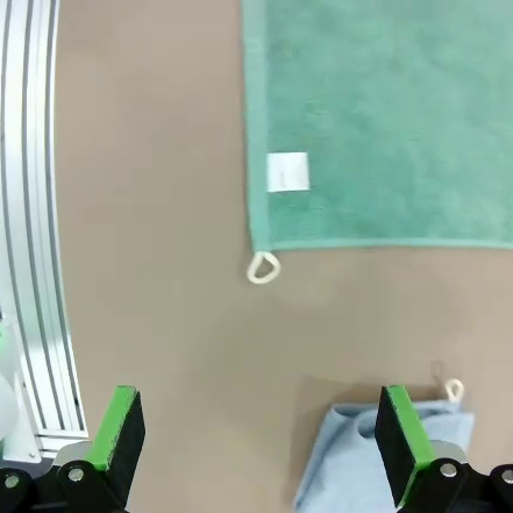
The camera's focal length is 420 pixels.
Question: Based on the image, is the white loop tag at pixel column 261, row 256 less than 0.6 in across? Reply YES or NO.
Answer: NO

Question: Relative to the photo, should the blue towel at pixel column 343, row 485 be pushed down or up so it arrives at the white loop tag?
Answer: up

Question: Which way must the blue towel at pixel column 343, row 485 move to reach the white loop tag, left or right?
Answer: left

